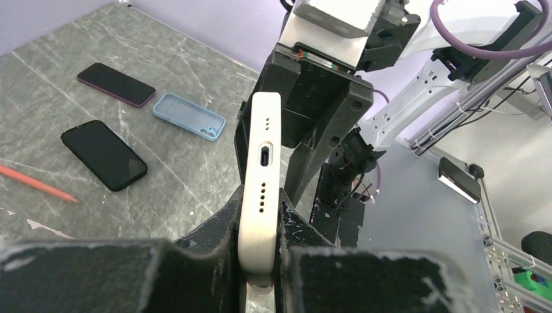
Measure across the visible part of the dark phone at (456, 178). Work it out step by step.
Physical size ≈ 15.4 cm
Endpoints: (438, 166), (480, 194)
Apparent size = sqrt((480 - 438)^2 + (194 - 166)^2) = 50 px
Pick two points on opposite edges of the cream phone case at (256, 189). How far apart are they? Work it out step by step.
Physical size ≈ 1.2 cm
Endpoints: (244, 188), (277, 191)
Apparent size = sqrt((277 - 244)^2 + (191 - 188)^2) = 33 px
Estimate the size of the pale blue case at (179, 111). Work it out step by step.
Physical size ≈ 15.8 cm
Endpoints: (157, 101), (221, 130)
Apparent size = sqrt((221 - 157)^2 + (130 - 101)^2) = 70 px
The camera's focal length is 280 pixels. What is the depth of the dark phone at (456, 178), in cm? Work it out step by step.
Distance = focal length * physical size / apparent size = 280 * 15.4 / 50 = 86.2 cm
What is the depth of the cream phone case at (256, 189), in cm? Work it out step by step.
Distance = focal length * physical size / apparent size = 280 * 1.2 / 33 = 10.2 cm
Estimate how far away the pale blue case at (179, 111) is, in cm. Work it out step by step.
Distance = focal length * physical size / apparent size = 280 * 15.8 / 70 = 63.2 cm
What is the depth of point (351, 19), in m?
0.15
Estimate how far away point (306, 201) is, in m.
0.62
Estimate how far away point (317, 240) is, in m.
0.08
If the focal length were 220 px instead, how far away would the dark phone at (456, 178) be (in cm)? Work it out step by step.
Distance = focal length * physical size / apparent size = 220 * 15.4 / 50 = 67.8 cm
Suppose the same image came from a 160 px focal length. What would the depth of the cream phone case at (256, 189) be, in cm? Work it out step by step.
Distance = focal length * physical size / apparent size = 160 * 1.2 / 33 = 5.8 cm
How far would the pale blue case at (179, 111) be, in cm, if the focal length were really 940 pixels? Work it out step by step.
Distance = focal length * physical size / apparent size = 940 * 15.8 / 70 = 212.2 cm
